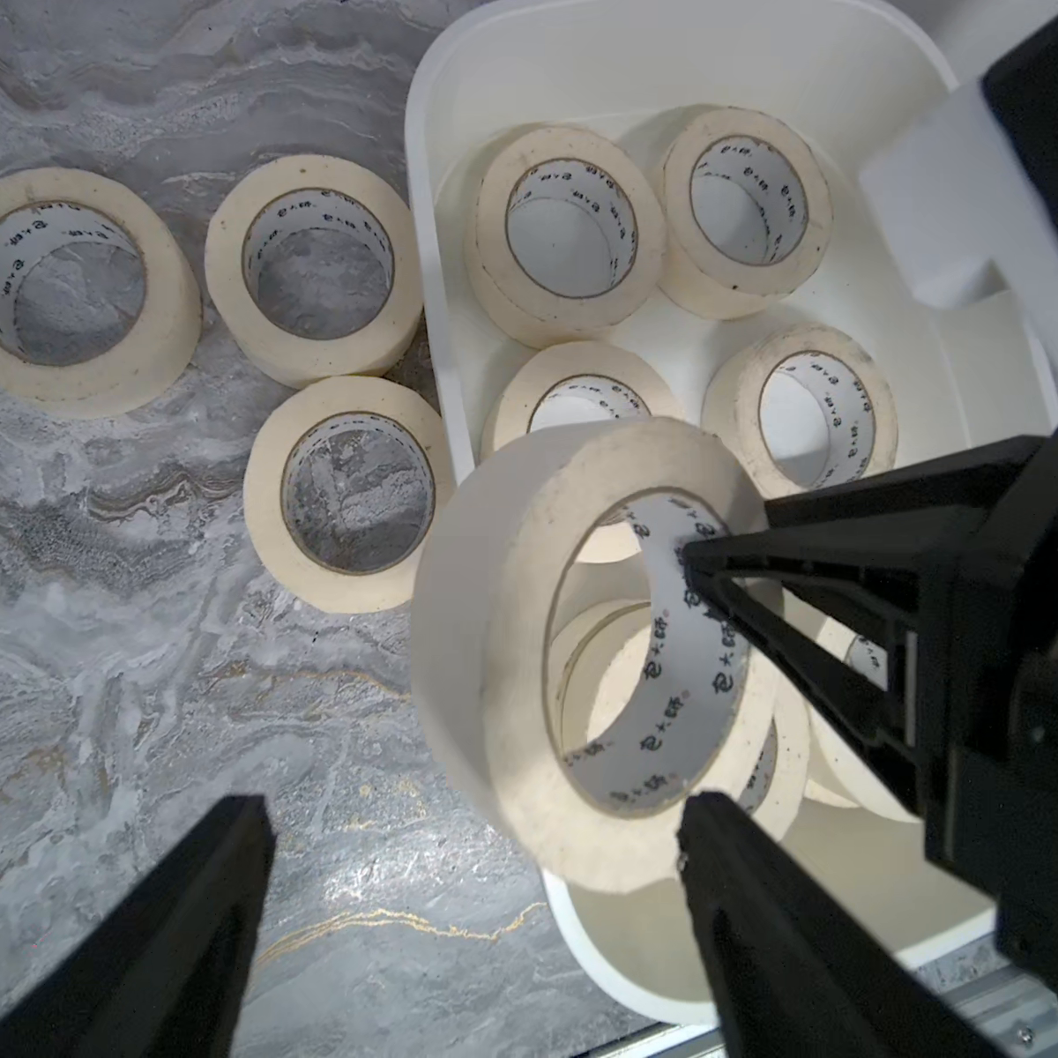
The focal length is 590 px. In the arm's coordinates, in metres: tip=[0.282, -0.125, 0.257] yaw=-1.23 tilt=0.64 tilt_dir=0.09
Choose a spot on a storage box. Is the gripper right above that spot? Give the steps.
Storage box: pixel (651, 55)
Where the gripper would land: (399, 660)
Gap right in the image ≈ 0.139 m
Gap up in the image ≈ 0.322 m
Image right, in the arm's axes = (cos(yaw), sin(yaw)) = (cos(-1.23), sin(-1.23)) = (0.334, -0.942)
Image up, in the arm's axes = (-sin(yaw), cos(yaw)) = (0.942, 0.334)
Move = gap right × image right + gap up × image up = 0.139 × (0.334, -0.942) + 0.322 × (0.942, 0.334) = (0.350, -0.023) m
Goal = tip + move = (0.282, -0.125) + (0.350, -0.023) = (0.632, -0.148) m
Distance to move = √(0.350² + (-0.023)²) = 0.351 m
Lined up (within 0.02 m)? 0.351 ≥ 0.02, so no
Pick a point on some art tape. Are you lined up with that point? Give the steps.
Art tape: pixel (490, 249)
Where the gripper would land: (399, 660)
Gap right in the image ≈ 0.045 m
Gap up in the image ≈ 0.212 m
Image right, in the arm's axes = (cos(yaw), sin(yaw)) = (cos(-1.23), sin(-1.23)) = (0.334, -0.942)
Image up, in the arm's axes = (-sin(yaw), cos(yaw)) = (0.942, 0.334)
Move = gap right × image right + gap up × image up = 0.045 × (0.334, -0.942) + 0.212 × (0.942, 0.334) = (0.215, 0.028) m
Goal = tip + move = (0.282, -0.125) + (0.215, 0.028) = (0.497, -0.097) m
Distance to move = √(0.215² + 0.028²) = 0.217 m
Lined up (within 0.02 m)? 0.217 ≥ 0.02, so no
